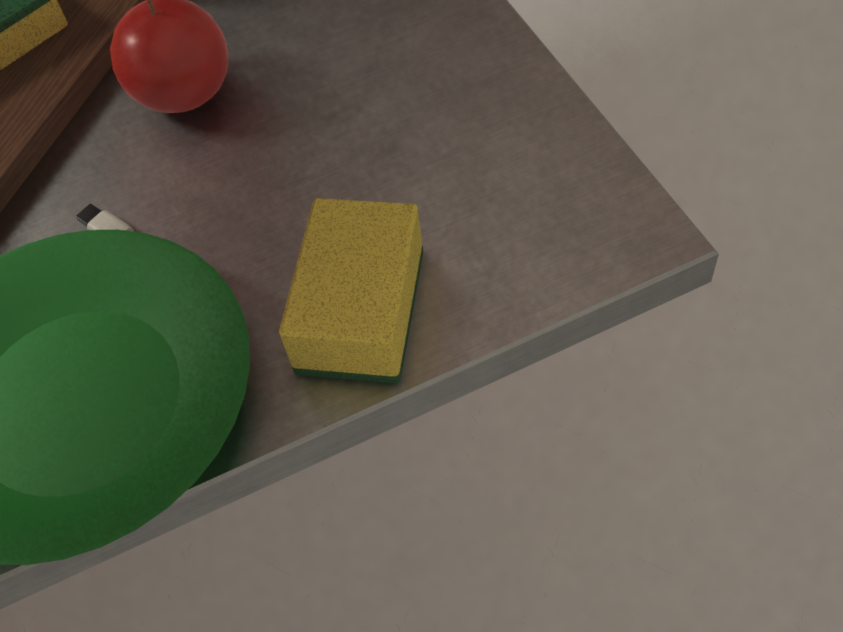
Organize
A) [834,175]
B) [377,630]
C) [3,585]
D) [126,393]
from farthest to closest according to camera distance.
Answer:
1. [834,175]
2. [377,630]
3. [126,393]
4. [3,585]

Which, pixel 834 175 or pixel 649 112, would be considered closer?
pixel 834 175

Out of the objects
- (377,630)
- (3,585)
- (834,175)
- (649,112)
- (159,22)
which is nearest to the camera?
(3,585)

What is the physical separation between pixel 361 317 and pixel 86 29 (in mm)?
320

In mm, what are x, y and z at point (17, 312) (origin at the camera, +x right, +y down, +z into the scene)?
(-220, -2, 540)

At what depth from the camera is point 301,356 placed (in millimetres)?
495

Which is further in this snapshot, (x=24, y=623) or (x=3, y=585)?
(x=24, y=623)

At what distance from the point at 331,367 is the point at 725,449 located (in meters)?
0.795

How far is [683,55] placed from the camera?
1539 millimetres

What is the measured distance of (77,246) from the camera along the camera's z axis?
0.547 metres

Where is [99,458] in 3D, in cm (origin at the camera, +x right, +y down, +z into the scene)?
(-16.0, 7.1, 49.2)

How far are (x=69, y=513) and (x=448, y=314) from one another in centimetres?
21.2

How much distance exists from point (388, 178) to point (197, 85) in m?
0.128

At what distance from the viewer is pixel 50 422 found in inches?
19.91

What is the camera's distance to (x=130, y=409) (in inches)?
19.92

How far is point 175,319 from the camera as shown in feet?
1.736

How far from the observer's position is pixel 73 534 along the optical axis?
0.456m

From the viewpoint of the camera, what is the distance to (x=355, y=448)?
121.2 centimetres

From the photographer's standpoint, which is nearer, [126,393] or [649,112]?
[126,393]

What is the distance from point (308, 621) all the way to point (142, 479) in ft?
2.212

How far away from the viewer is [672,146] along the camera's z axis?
1439 millimetres

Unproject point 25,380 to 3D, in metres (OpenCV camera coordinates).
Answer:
(-0.208, 0.034, 0.521)

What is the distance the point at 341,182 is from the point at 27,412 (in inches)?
8.48
